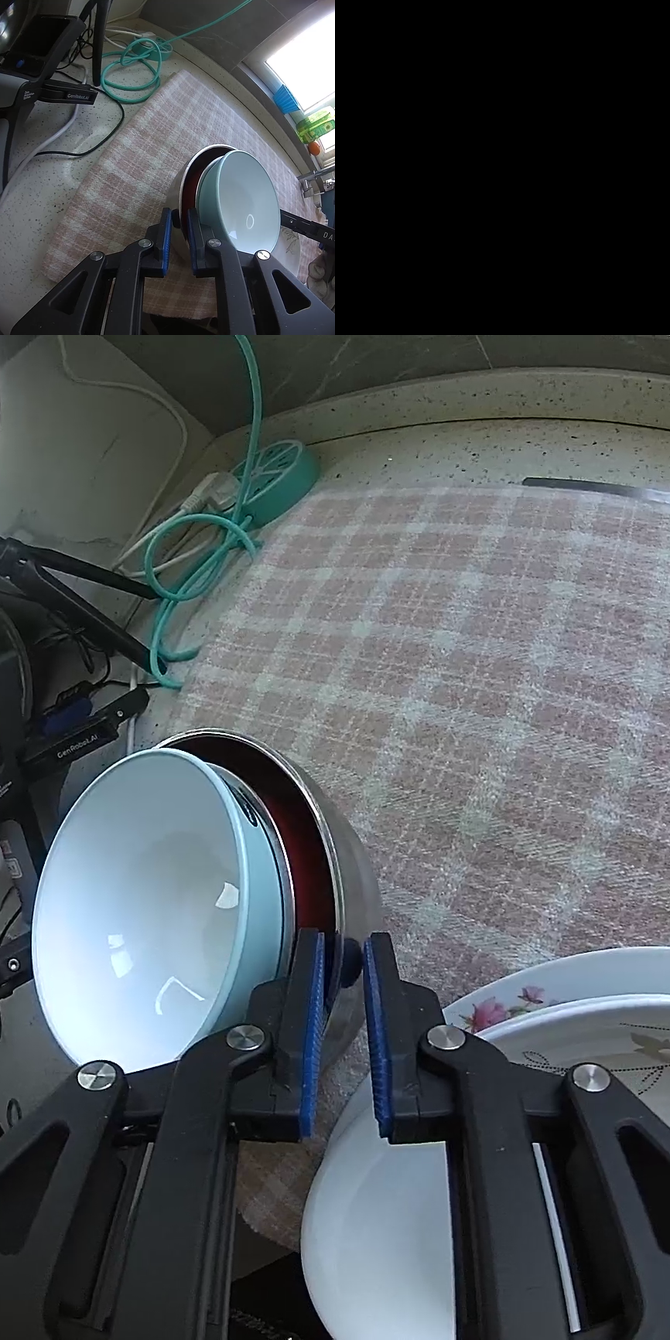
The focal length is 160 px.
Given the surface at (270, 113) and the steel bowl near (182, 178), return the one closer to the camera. The steel bowl near (182, 178).
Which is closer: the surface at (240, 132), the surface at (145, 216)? The surface at (145, 216).
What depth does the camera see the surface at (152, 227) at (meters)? Approx. 0.10 m.
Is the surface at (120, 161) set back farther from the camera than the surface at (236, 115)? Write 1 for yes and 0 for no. 0
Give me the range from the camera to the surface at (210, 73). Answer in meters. Approx. 0.42 m.
